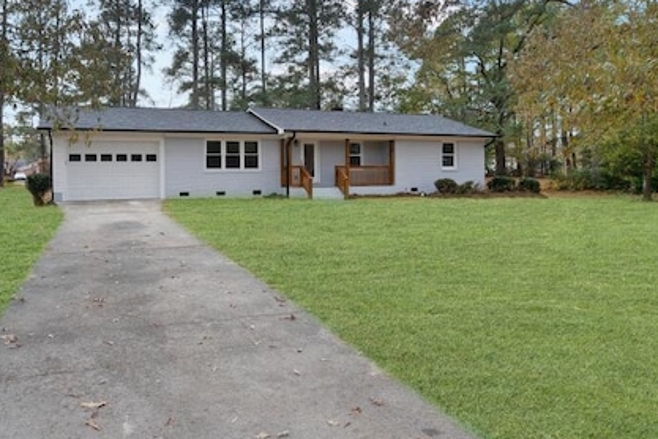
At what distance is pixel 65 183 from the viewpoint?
51.4 ft

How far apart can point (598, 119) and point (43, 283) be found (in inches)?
247

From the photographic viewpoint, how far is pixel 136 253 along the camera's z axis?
24.9ft

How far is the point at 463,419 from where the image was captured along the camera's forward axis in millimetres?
3059

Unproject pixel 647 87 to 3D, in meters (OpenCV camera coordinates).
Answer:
(2.96, -1.24, 5.01)

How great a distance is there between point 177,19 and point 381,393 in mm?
27161

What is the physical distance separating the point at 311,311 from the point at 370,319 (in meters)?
0.57

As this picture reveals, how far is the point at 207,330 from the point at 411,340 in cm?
167

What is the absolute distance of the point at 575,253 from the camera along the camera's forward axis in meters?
8.18

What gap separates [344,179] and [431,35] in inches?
460

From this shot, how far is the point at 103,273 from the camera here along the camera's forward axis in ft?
20.7

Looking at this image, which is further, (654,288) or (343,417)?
(654,288)

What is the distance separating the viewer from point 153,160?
17.0m

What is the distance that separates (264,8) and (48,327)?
2626cm

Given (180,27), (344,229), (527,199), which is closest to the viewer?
(344,229)

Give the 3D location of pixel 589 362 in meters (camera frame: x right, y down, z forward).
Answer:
(1.83, 1.00, 3.94)

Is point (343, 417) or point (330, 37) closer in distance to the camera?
point (343, 417)

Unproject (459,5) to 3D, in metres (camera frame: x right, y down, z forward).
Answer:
(1.73, -2.85, 6.88)

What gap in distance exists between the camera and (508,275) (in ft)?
21.9

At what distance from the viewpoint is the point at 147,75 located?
28.6m

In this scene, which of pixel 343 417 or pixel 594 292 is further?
pixel 594 292

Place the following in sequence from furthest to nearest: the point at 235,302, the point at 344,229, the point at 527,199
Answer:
the point at 527,199 → the point at 344,229 → the point at 235,302

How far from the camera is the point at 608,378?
366 cm
